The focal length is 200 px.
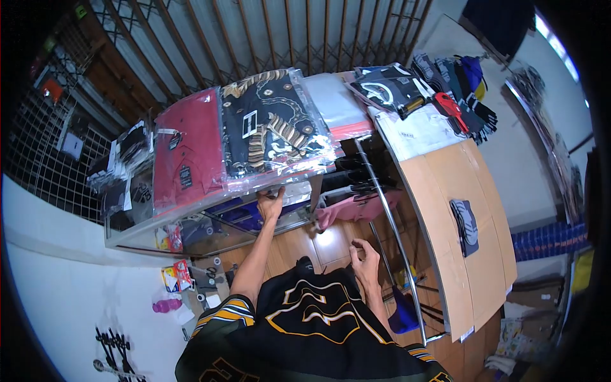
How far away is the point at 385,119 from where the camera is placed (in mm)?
660

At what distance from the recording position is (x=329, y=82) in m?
0.88

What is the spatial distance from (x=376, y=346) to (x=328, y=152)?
0.45 metres

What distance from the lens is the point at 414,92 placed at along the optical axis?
27.32 inches

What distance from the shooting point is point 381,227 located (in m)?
1.46

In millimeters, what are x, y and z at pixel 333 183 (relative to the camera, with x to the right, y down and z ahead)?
(154, -60, 940)

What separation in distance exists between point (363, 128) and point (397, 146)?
0.18 metres

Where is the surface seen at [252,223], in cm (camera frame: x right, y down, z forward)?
(-27.7, 15.5, 106.6)

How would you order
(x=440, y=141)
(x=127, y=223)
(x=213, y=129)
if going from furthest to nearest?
(x=127, y=223) > (x=440, y=141) > (x=213, y=129)

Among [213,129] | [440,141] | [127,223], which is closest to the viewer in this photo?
[213,129]

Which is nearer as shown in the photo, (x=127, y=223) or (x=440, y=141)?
(x=440, y=141)

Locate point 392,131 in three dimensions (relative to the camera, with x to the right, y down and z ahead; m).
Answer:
(0.342, -0.242, 0.653)

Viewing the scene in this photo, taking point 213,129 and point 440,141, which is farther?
point 440,141

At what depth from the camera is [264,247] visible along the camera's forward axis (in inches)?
20.44

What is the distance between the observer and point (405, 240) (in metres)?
1.46

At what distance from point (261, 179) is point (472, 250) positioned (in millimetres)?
755

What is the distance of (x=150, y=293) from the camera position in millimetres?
821

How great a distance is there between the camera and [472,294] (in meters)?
0.44

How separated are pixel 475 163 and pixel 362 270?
2.306 feet

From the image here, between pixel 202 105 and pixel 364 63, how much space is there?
1731 mm

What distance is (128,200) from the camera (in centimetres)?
51.5

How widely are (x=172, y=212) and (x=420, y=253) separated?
174.5 centimetres
